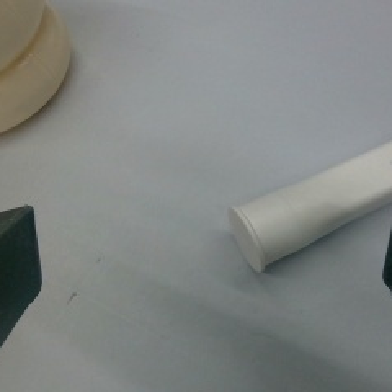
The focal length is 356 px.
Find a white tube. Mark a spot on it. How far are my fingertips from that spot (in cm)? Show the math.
Where the fingertips would meet: pixel (205, 222), depth ≈ 11.2 cm
White tube: pixel (343, 192), depth ≈ 12.4 cm
Ahead = object depth − fingertip depth = 12.4 − 11.2 = 1.2 cm
Right of the fingertips ≈ 5.0 cm
Down from the fingertips ≈ -1.0 cm
Distance = √(ahead² + right² + down²) = √(1.2² + 5.0² + (-1.0)²) = 5.2 cm
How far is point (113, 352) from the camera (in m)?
0.13
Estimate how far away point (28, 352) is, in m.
0.14
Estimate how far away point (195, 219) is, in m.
0.15
